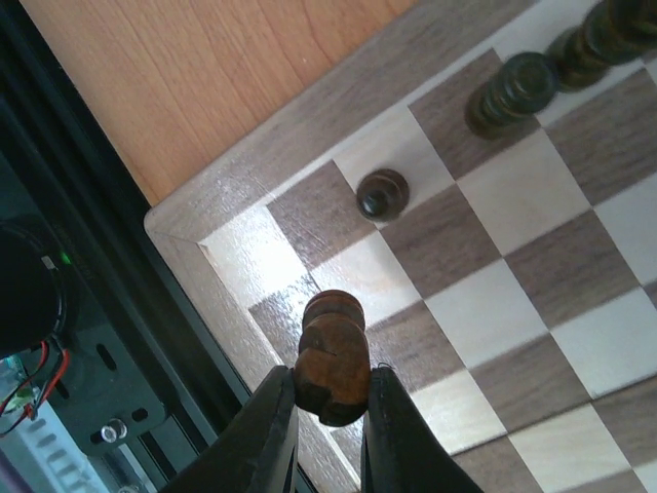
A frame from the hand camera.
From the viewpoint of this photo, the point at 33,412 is 21.3 centimetres away.
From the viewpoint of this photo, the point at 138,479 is 22.5 centimetres away.
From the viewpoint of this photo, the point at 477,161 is 13.1 centimetres away.
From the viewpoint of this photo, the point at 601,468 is 14.0 centimetres away.
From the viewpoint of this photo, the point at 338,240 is 14.7 centimetres away.
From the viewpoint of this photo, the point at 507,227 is 13.2 centimetres away.
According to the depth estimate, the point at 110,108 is 18.4 centimetres from the camera.
